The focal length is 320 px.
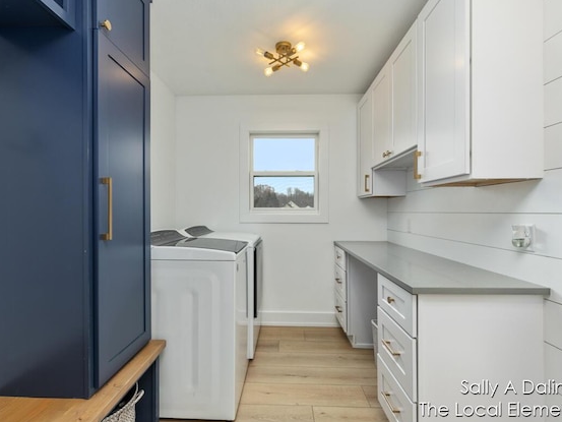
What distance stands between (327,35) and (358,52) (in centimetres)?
35

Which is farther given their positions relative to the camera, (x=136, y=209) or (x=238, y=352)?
(x=238, y=352)

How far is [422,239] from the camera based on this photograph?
8.17 feet

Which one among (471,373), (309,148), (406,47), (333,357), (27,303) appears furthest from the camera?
(309,148)

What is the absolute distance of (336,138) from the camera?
324 centimetres

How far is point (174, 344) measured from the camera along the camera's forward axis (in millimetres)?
1663

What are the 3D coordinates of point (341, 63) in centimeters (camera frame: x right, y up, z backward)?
(47, 116, -257)

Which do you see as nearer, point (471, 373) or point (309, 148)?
point (471, 373)

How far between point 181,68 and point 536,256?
2632 mm

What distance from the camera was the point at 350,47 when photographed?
7.63ft

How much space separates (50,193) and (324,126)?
2.64 m

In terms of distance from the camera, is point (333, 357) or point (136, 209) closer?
point (136, 209)

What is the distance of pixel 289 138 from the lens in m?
3.35

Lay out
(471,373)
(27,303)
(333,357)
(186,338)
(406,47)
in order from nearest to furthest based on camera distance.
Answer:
(27,303)
(471,373)
(186,338)
(406,47)
(333,357)

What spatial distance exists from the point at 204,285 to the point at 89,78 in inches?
42.4

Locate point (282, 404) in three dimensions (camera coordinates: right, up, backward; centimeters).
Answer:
(0, -116, -193)

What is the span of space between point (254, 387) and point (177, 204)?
74.3 inches

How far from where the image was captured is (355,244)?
116 inches

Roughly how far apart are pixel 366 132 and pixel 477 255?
1446mm

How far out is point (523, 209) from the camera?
4.83 feet

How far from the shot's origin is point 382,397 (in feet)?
5.65

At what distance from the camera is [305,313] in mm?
3233

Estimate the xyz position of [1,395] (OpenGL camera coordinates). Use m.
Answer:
(-0.89, -0.59, -0.99)
